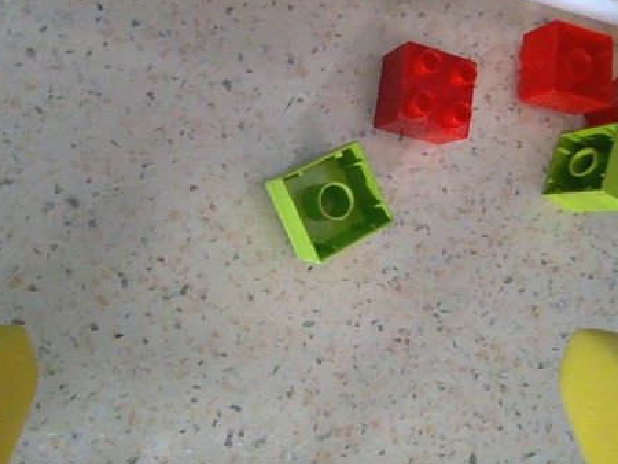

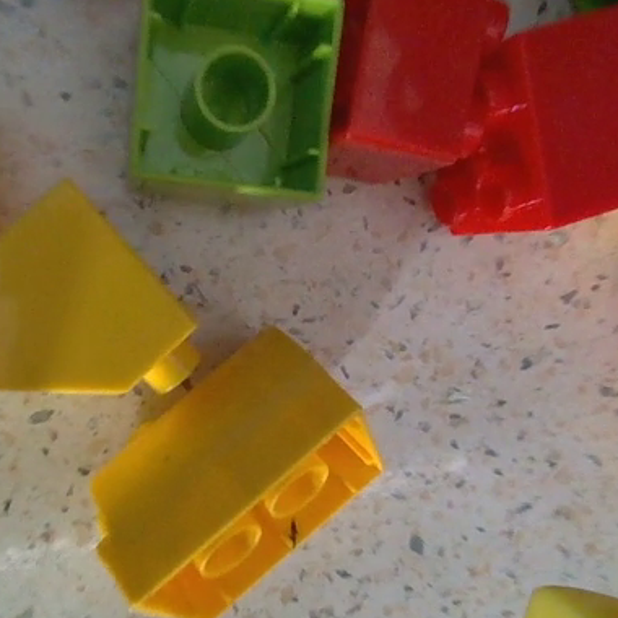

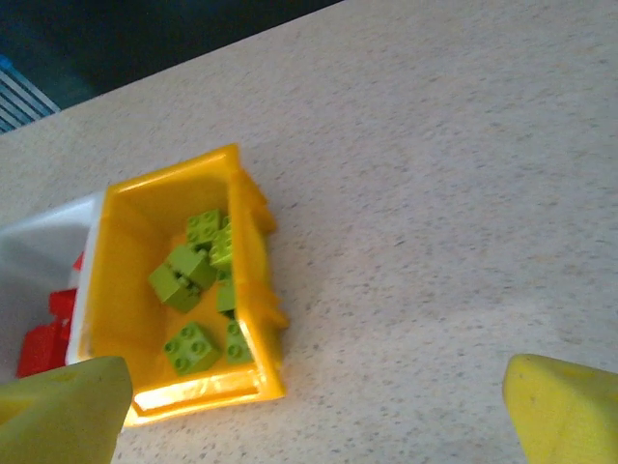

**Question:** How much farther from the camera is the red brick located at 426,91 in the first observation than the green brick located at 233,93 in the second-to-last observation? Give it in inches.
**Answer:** 3.6 inches.

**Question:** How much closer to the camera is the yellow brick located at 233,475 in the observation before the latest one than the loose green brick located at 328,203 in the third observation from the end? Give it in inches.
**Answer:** 3.4 inches.

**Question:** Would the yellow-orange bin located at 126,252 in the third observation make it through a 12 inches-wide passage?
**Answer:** Yes.

